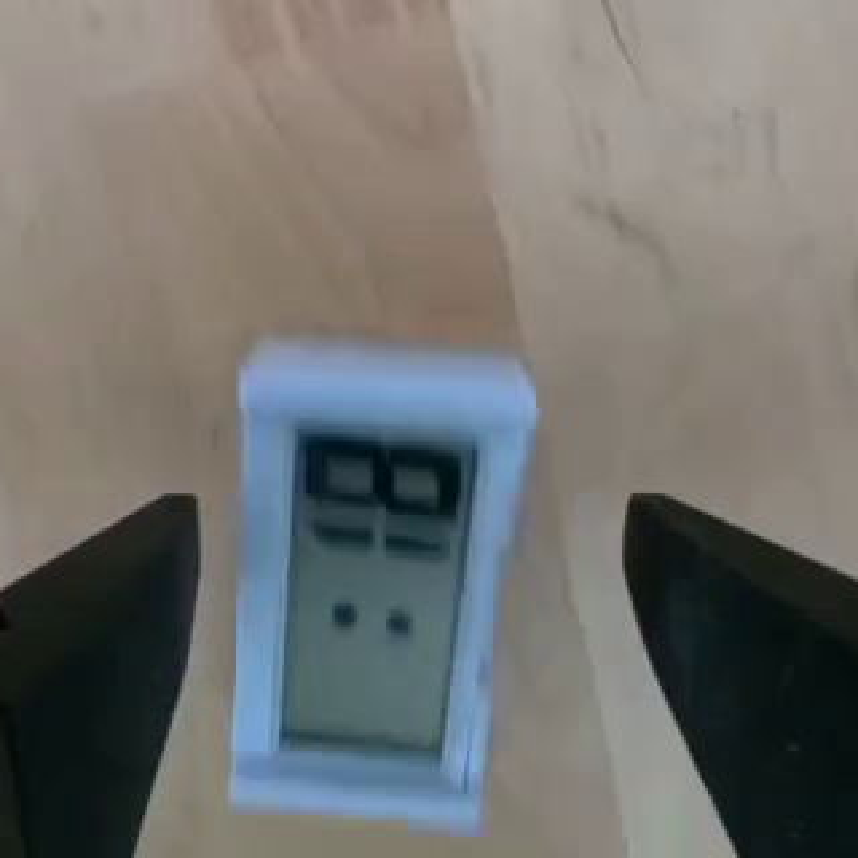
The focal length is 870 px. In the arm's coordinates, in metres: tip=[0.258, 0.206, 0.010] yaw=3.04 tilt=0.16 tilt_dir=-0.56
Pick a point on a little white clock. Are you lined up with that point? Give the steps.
Little white clock: at (390, 430)
Spot straight below the gripper: (411, 524)
Offset right in the image ~ -0.003 m
Offset up in the image ~ 0.017 m
Image right, in the arm's axes = (cos(yaw), sin(yaw)) = (cos(3.04), sin(3.04)) = (-0.995, 0.101)
Image up, in the arm's axes = (-sin(yaw), cos(yaw)) = (-0.101, -0.995)
Move = offset right * image right + offset up * image up = -0.003 * (-0.995, 0.101) + 0.017 * (-0.101, -0.995) = (0.001, -0.017) m
Target = tip + move = (0.258, 0.206) + (0.001, -0.017) = (0.259, 0.189) m
Distance to move = sqrt(0.001**2 + (-0.017)**2) = 0.017 m
Lined up (within 0.02 m)? 0.017 < 0.02, so yes
